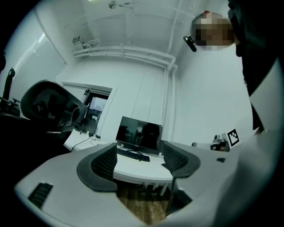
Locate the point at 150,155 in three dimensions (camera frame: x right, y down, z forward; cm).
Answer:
(12.4, 62.2, 85.2)

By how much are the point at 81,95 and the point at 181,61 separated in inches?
121.65

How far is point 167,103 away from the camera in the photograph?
1.344 m

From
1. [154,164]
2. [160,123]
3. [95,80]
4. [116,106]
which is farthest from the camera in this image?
[95,80]

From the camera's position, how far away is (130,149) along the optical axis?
897 mm

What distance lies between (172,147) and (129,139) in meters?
0.895

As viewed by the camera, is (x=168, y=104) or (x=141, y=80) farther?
(x=141, y=80)

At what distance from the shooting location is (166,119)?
4.032 feet

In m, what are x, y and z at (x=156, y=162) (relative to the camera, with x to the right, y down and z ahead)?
(0.169, 0.582, 0.667)

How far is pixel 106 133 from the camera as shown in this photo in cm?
106.1

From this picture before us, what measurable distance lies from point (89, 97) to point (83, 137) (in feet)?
3.924

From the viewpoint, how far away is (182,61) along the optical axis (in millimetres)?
1613

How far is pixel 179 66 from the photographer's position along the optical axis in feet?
5.881

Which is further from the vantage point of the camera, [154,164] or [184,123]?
[184,123]

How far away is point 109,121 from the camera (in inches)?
44.63

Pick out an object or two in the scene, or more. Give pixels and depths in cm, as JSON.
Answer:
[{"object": "monitor", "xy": [139, 135], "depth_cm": 89.8}, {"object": "keyboard", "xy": [132, 154], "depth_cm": 70.7}]

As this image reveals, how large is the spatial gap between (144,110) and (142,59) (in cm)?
137.0

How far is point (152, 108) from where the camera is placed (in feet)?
4.262
